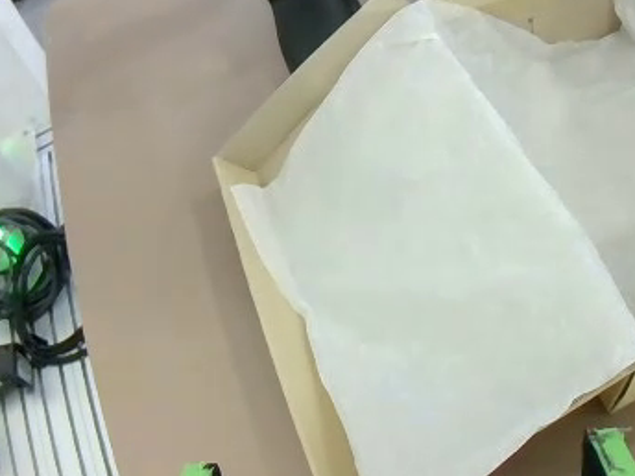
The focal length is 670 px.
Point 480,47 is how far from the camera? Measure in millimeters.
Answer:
499 millimeters from the camera.
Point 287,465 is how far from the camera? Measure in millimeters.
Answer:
486 millimeters from the camera.
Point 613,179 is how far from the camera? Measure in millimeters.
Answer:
491 millimeters from the camera.
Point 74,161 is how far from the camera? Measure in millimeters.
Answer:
769 millimeters from the camera.
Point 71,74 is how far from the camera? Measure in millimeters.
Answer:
875 millimeters from the camera.
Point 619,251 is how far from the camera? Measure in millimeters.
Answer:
461 millimeters from the camera.
